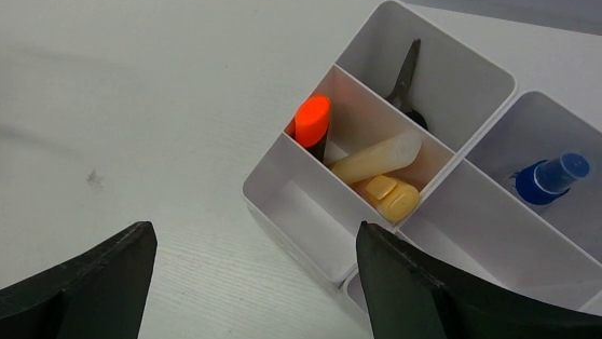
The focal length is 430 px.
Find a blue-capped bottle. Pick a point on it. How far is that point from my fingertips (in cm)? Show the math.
Where the fingertips would meet: at (253, 231), depth ≈ 14.9 cm
Blue-capped bottle: at (548, 179), depth ≈ 22.5 cm
Forward = object depth − fingertip depth = 22.5 − 14.9 = 7.6 cm
Right of the fingertips ≈ 15.8 cm
Down from the fingertips ≈ -1.7 cm
Straight-line distance = √(forward² + right² + down²) = √(7.6² + 15.8² + (-1.7)²) = 17.6 cm
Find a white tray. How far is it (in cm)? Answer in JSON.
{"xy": [490, 131], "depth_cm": 24.6}
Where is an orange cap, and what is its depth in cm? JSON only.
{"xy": [313, 113], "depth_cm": 26.8}
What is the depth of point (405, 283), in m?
0.098
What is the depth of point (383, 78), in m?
0.311
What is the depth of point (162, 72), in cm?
42.3
